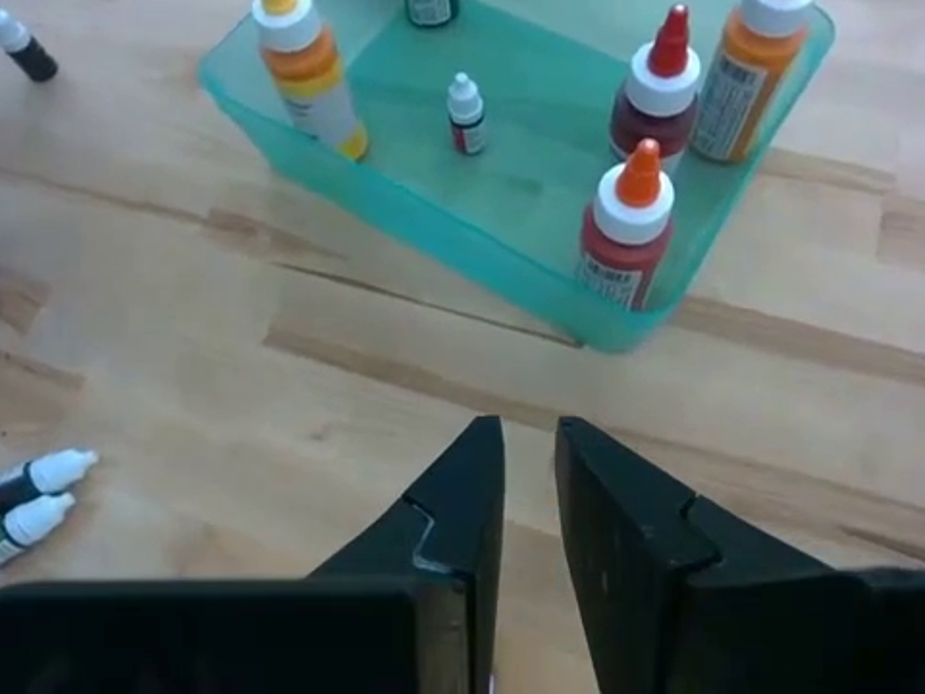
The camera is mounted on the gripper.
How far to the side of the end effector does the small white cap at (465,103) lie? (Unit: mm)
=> 19 left
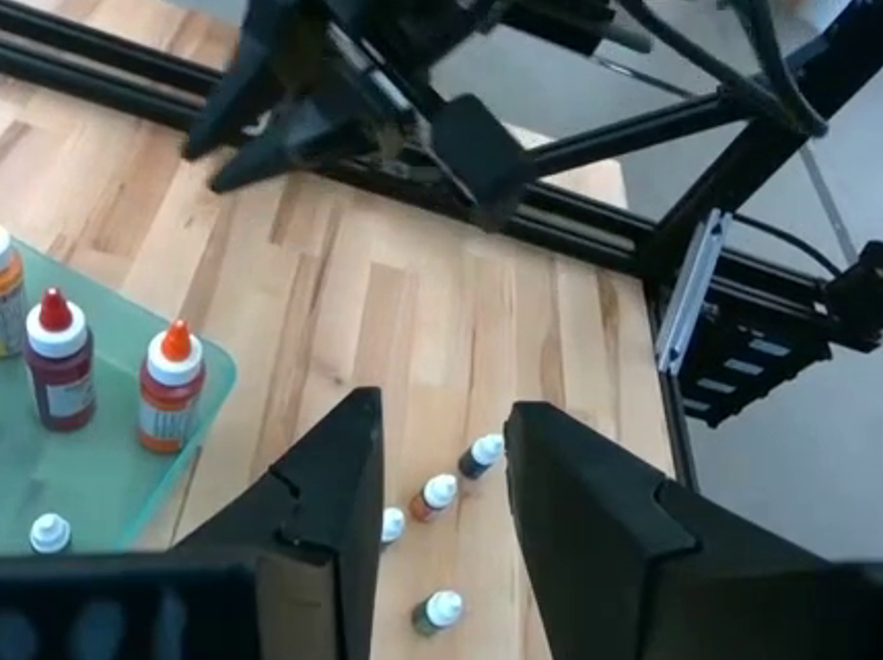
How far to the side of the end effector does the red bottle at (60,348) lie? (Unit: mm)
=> 179 left
